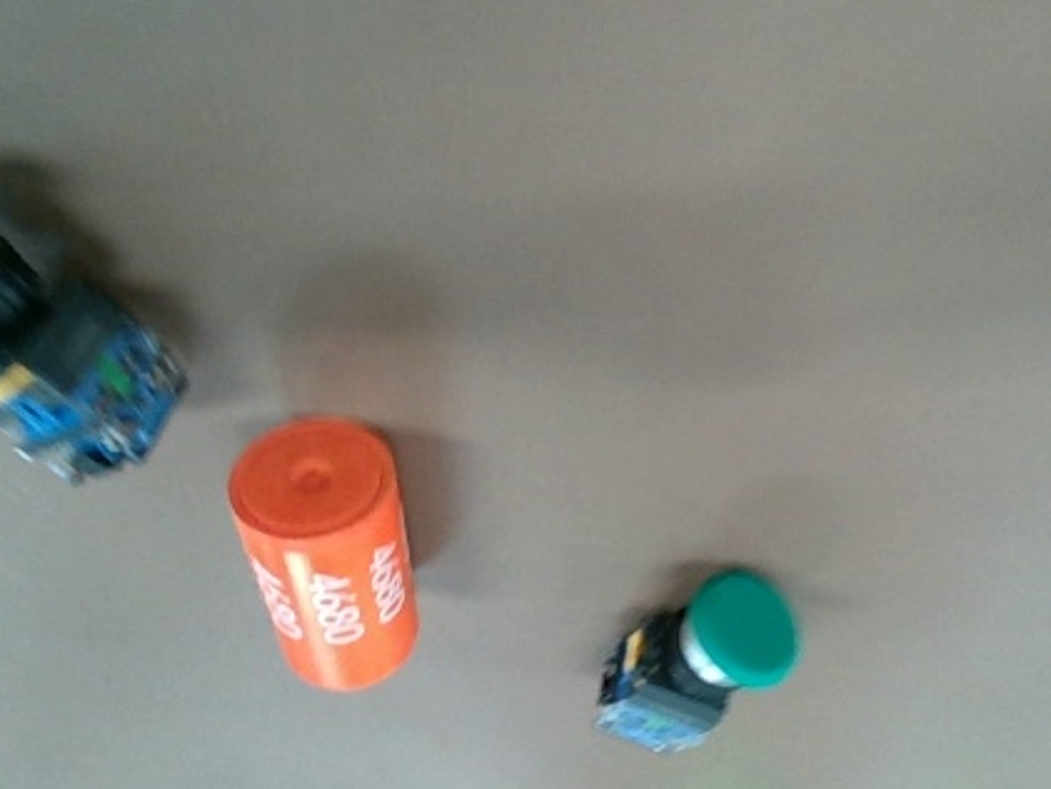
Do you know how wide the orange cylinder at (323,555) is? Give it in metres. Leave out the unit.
0.04
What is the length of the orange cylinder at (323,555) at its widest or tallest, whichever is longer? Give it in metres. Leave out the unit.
0.09
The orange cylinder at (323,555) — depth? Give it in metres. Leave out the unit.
0.26
